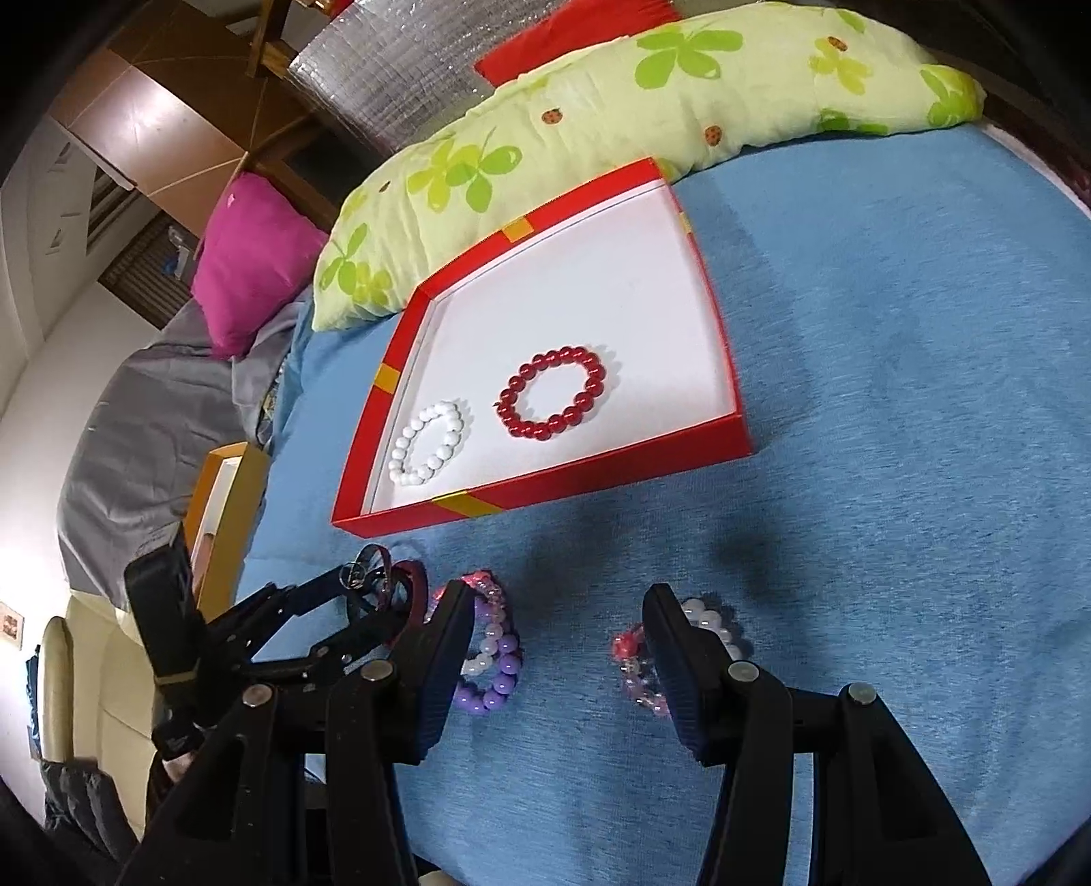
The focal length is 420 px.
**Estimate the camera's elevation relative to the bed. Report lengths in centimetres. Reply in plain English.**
The camera is at 15.3 cm.

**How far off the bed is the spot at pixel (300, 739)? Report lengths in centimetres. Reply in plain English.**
It's 11.5 cm up.

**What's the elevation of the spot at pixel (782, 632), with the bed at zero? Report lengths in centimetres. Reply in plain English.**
Its height is 0.0 cm.

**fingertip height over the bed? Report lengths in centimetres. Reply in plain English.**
I'd estimate 4.3 cm.

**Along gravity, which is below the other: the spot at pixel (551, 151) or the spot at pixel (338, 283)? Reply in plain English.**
It's the spot at pixel (551, 151).

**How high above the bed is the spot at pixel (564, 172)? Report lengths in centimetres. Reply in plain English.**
It's 3.7 cm up.

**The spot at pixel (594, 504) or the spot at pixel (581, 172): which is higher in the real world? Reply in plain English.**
The spot at pixel (581, 172) is higher.

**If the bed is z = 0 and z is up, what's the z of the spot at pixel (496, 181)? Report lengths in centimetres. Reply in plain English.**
It's 5.9 cm up.

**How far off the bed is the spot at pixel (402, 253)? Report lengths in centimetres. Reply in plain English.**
Its height is 5.3 cm.

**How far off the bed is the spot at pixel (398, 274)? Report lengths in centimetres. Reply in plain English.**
It's 3.9 cm up.

